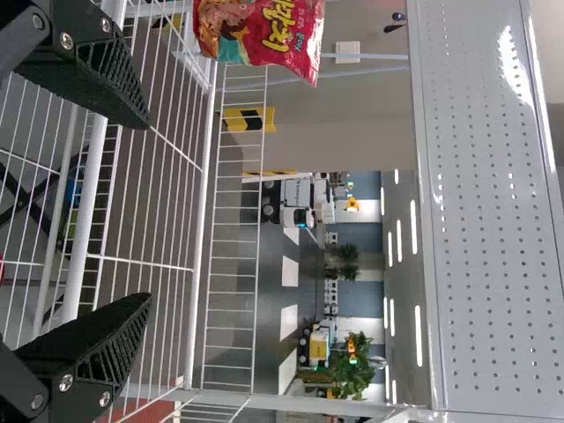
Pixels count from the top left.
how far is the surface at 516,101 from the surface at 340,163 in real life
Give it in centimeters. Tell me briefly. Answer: Looks like 170 cm.
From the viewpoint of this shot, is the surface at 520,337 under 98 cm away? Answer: yes
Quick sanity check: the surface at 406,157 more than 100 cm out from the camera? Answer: yes
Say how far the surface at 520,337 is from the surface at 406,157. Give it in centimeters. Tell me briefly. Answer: 175 cm or so.
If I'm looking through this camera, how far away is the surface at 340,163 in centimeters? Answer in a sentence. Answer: The depth is 223 cm.
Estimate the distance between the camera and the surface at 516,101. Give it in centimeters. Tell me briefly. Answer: 53 cm, roughly.
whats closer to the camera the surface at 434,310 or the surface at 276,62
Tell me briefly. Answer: The surface at 434,310, by the look of it.
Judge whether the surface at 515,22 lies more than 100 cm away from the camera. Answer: no
